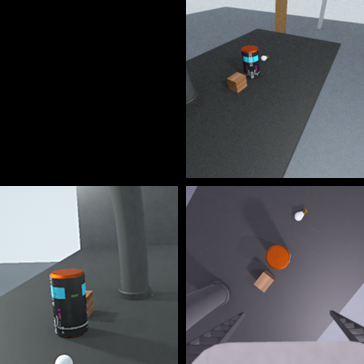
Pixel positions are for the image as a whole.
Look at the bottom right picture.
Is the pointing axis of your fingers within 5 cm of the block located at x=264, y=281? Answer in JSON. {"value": false}
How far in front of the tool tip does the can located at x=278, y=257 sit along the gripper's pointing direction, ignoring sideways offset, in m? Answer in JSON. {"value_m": 0.229}
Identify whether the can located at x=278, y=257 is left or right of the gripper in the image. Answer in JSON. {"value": "left"}
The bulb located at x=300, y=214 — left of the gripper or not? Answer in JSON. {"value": false}
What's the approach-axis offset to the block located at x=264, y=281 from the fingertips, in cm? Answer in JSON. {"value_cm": 30.8}
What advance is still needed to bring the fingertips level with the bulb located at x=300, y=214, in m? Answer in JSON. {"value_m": 0.319}
